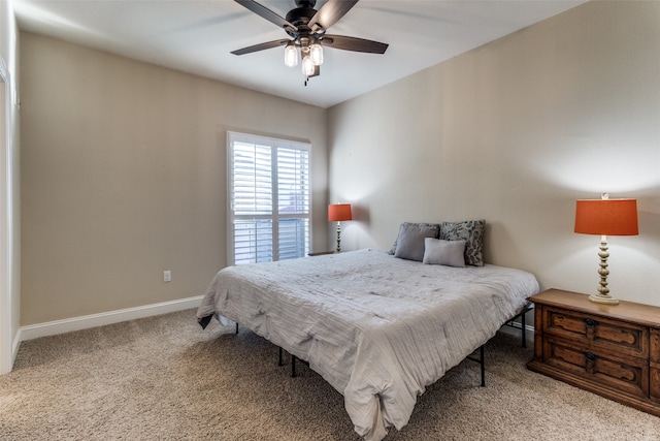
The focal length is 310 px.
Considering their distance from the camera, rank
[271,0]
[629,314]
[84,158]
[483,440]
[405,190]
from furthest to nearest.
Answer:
[405,190], [84,158], [271,0], [629,314], [483,440]

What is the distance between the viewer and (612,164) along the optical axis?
236 centimetres

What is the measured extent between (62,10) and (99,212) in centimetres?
172

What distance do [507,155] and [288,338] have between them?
258 cm

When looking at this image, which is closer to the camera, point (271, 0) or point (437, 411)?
point (437, 411)

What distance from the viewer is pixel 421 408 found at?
1828 mm

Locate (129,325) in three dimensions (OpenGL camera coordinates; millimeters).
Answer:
(-2012, -1055, -3111)

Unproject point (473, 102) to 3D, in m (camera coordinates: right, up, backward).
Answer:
(1.47, 1.20, -3.18)

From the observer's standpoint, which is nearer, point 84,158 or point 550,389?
point 550,389

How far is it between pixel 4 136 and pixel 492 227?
4028 millimetres

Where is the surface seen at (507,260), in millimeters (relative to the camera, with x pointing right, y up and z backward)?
(1691, -382, -2949)

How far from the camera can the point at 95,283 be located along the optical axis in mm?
3094

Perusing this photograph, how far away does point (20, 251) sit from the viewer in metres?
2.72

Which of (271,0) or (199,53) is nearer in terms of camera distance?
(271,0)

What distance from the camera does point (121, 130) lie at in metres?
3.21

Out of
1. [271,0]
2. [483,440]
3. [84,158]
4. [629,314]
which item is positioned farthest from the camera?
[84,158]

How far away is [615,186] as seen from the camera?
7.70 feet

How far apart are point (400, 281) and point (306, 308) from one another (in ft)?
2.82

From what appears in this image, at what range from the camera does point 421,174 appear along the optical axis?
366 cm

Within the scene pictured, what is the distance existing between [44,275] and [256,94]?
9.97ft

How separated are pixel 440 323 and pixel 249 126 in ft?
11.3

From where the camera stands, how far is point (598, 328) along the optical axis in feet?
6.60

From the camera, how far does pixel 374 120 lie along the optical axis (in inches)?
165
